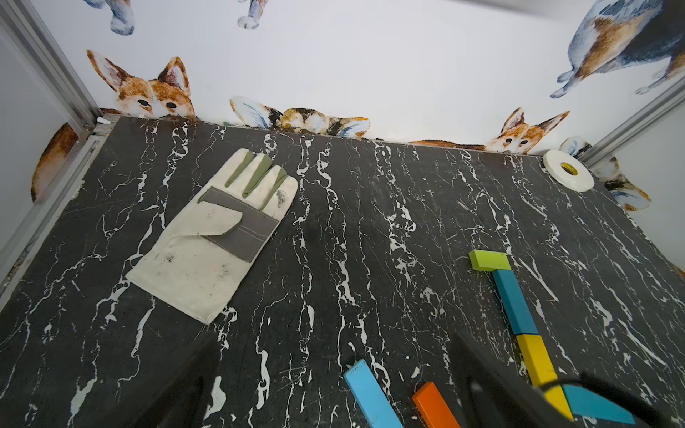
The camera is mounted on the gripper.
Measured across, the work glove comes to 5 inches.
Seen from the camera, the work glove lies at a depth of 12 inches.
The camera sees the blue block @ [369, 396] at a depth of 11 inches.
